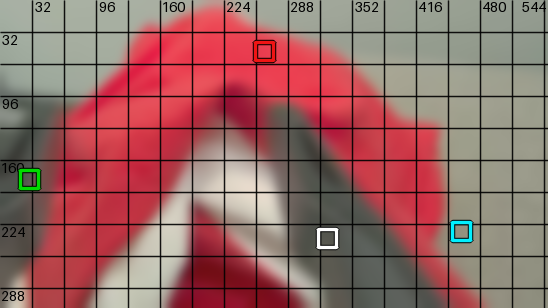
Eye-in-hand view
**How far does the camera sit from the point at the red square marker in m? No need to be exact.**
0.18 metres

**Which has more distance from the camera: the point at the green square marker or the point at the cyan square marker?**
the point at the cyan square marker

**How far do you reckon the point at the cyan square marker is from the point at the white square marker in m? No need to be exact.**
0.21 metres

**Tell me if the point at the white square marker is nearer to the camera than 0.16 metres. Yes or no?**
yes

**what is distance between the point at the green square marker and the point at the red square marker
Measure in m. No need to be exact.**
0.12 metres

